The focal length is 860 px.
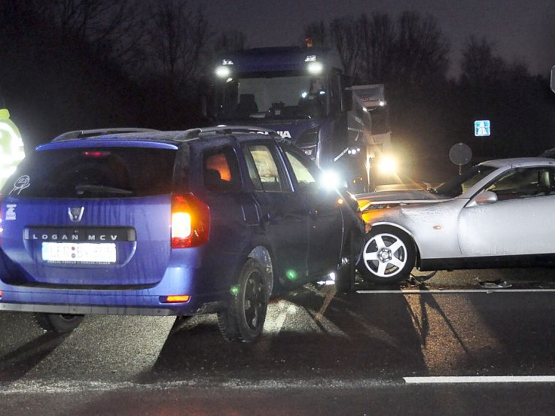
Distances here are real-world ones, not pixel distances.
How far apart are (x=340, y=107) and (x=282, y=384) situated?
1043 cm

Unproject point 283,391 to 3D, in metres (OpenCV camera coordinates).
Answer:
(0.04, 1.16, 5.39)

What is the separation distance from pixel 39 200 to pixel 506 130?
249ft

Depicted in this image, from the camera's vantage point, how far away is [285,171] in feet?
24.7

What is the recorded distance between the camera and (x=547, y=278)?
10.1 m

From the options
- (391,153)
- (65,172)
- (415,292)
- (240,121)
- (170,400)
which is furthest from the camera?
(391,153)

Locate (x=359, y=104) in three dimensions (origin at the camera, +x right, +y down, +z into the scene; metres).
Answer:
(2.12, -2.67, 22.12)

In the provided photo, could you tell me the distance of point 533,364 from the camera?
19.7 feet

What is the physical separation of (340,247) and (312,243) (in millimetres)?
773

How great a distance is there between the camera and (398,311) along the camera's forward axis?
8069 millimetres

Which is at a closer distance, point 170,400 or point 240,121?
point 170,400

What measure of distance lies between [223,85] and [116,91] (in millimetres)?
30472

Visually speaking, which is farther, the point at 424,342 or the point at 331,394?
the point at 424,342

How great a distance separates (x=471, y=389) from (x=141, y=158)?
9.11ft

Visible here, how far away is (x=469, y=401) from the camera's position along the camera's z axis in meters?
5.13

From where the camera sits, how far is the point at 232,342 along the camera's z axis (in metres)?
6.79

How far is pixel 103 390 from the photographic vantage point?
5.45 meters

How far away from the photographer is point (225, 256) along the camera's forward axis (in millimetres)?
6119

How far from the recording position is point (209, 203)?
6056 millimetres

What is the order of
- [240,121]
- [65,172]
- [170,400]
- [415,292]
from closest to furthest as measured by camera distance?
[170,400]
[65,172]
[415,292]
[240,121]

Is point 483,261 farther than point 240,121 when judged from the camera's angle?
No

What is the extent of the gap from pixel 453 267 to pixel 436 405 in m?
4.67

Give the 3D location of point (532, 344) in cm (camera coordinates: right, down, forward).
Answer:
(197, 106, 660)
